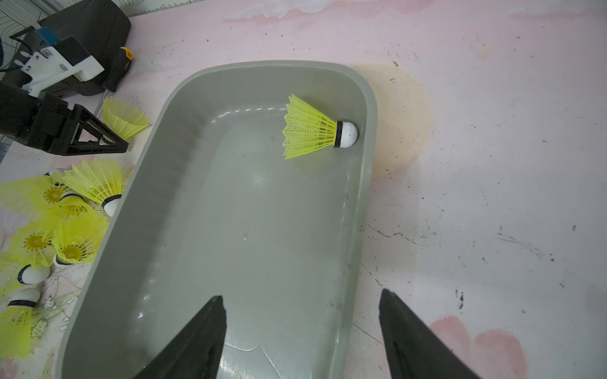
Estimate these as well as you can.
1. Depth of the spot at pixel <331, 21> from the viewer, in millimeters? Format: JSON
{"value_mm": 314}
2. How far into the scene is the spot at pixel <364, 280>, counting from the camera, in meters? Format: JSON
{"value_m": 0.201}
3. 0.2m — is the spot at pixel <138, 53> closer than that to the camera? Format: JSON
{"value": false}
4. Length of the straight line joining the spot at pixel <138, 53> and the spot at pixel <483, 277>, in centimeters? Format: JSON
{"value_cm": 64.6}
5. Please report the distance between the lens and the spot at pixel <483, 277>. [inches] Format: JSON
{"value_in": 7.0}
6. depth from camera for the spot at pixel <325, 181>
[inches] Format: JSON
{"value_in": 9.3}
